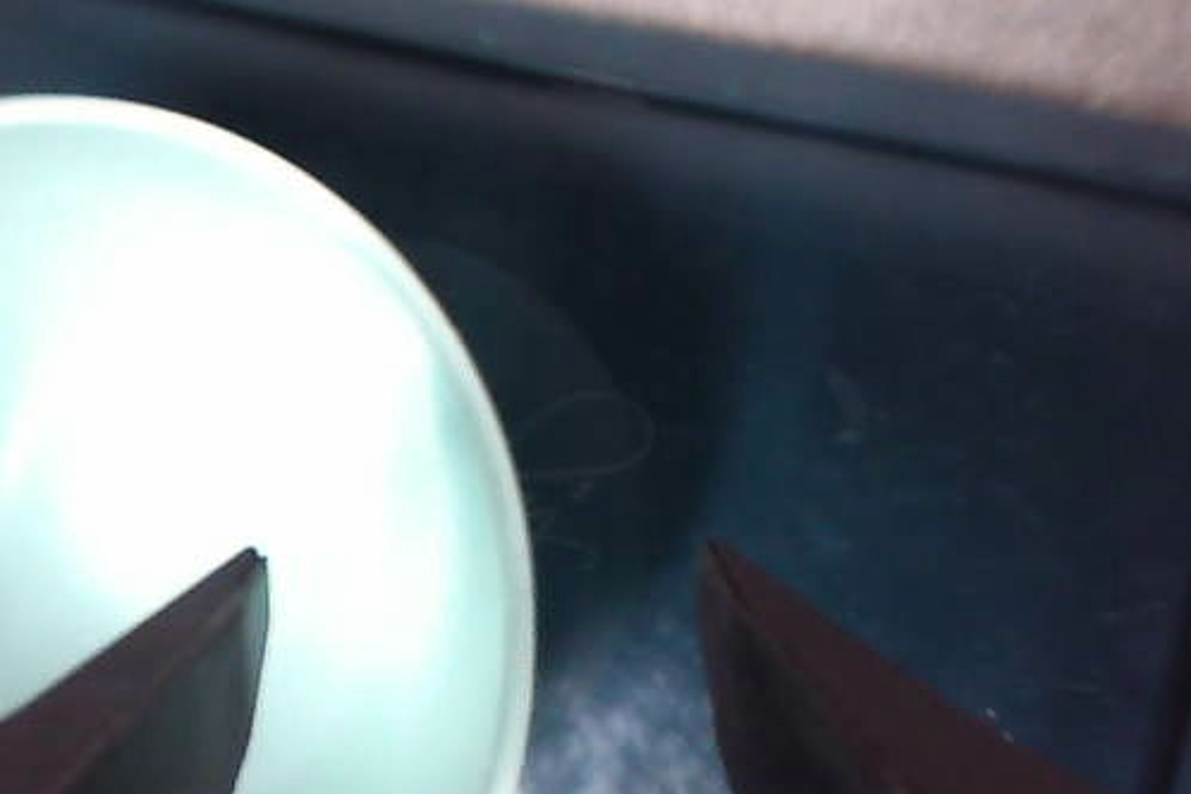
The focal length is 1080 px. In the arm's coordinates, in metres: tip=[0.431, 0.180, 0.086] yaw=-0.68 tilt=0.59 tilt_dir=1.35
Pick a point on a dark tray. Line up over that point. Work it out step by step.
Dark tray: at (876, 326)
Spot straight below the gripper: (487, 581)
Gap right in the image ≈ 0.046 m
Gap up in the image ≈ 0.035 m
Image right, in the arm's axes = (cos(yaw), sin(yaw)) = (cos(-0.68), sin(-0.68)) = (0.778, -0.629)
Image up, in the arm's axes = (-sin(yaw), cos(yaw)) = (0.629, 0.778)
Move = gap right × image right + gap up × image up = 0.046 × (0.778, -0.629) + 0.035 × (0.629, 0.778) = (0.058, -0.002) m
Goal = tip + move = (0.431, 0.180) + (0.058, -0.002) = (0.489, 0.178) m
Length of the move = √(0.058² + (-0.002)²) = 0.058 m
Lined up before the move (within 0.02 m)? 0.058 ≥ 0.02, so no
